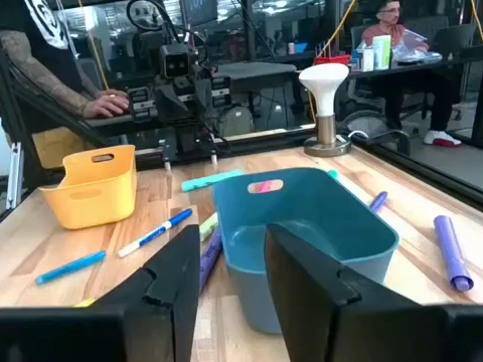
Which way, and how far, should the hand shift sideways to be centered on the teal bin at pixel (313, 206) in mm? Reply in plain English.
=> 127 mm right or so.
gripper pushed 90 mm where it points... still short of the purple marker at pixel (461, 281)? (Y/N)
=> Y
From the fingertips, how far forward (along the gripper axis) is the teal bin in mm? Reply in plain English.
=> Close to 282 mm.
Where's the purple marker at pixel (461, 281) relative to the claw, left or right? Reply in plain English.
=> The answer is right.
